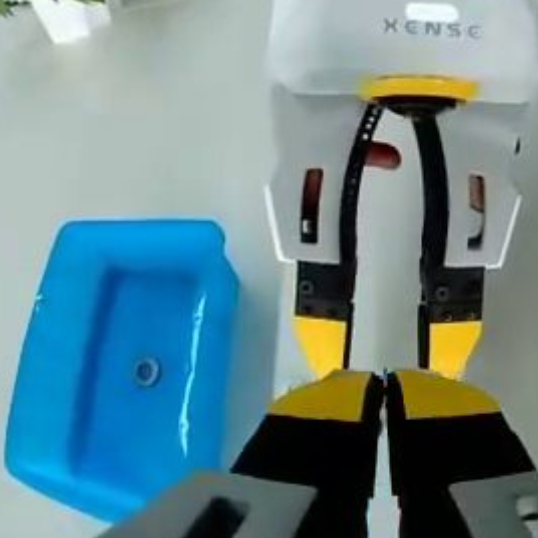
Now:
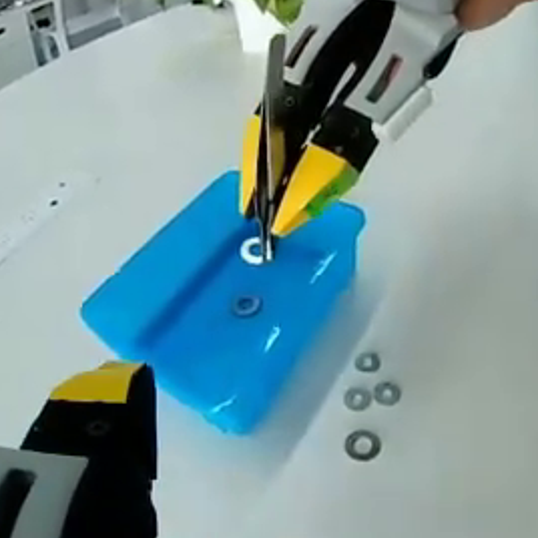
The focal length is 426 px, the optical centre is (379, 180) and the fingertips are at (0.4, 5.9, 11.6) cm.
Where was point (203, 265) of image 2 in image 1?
[88, 344]
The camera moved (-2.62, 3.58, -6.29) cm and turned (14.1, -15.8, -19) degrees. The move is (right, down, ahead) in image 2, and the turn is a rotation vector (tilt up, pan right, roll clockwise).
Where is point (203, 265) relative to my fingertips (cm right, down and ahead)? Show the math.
In image 1: (88, 344)
Lens distortion: large, but it mostly cancels out here
Without the rotation = (88, 344) rotated by (-14.1, 15.8, 19) degrees = (167, 355)
Shift in y = 355 − 265 = 90 px
Pixels from centre = 355 − 180 = 175 px
Depth = (focal length × move down − pixels from centre × move ahead) ÷ shift = (426 × 3.58 − 175 × (-6.29)) ÷ 90 = (1525.08 − (-1100.75)) ÷ 90 = 2625.83 ÷ 90 = 29.2 cm
Right of the camera ≈ -13.0 cm
Down from the camera ≈ 6.3 cm
From the fingertips = (right, down, depth) − fingertips = (-13.0, 6.3, 29.2) − (0.4, 5.9, 11.6) = (-13.4, 0.4, 17.6) cm
Would closing now pinch that exact spot? no
